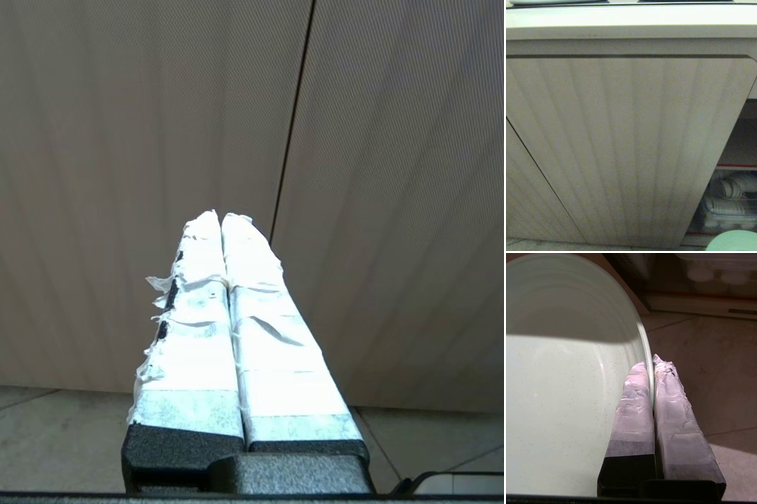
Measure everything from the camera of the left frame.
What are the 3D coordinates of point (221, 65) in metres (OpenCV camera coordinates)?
(-0.022, -0.127, 0.314)

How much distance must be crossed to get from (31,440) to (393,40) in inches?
29.03

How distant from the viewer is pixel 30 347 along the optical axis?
2.000 feet

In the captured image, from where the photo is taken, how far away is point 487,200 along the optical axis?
421 mm

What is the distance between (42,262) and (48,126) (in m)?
0.178

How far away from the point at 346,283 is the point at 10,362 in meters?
0.502

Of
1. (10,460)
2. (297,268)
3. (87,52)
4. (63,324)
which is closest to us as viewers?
(87,52)

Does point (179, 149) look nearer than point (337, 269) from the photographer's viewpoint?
Yes

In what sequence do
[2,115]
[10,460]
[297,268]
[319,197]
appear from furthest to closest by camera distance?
[10,460], [297,268], [319,197], [2,115]

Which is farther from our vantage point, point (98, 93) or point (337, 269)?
point (337, 269)

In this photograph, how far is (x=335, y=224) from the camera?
436 mm

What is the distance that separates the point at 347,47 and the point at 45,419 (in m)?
0.709

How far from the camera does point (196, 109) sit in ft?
1.107

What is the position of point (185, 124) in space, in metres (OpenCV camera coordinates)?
(-0.051, -0.097, 0.347)

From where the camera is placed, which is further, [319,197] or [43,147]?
[319,197]

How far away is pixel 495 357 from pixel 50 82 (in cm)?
61.2

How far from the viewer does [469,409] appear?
2.503ft

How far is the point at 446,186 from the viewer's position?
0.407 metres

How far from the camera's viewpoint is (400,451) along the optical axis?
771mm

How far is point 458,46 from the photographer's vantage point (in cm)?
31.5

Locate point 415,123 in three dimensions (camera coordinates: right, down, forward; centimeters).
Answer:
(11.7, -9.4, 35.7)

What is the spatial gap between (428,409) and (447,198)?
471mm

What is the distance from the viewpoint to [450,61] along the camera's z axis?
1.059 feet
